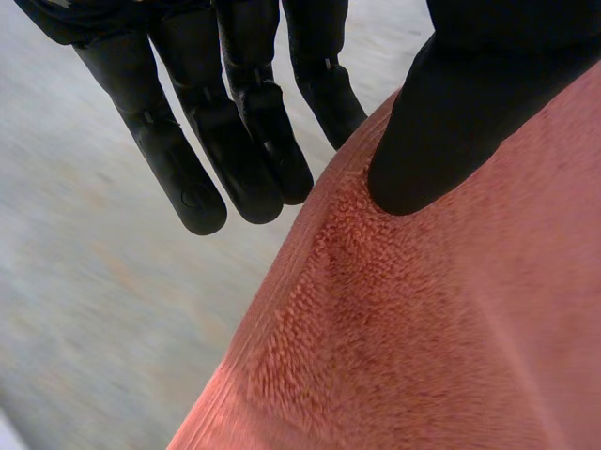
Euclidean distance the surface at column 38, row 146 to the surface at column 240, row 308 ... 44 centimetres
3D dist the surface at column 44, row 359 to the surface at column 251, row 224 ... 34 centimetres
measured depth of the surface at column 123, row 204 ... 58 centimetres
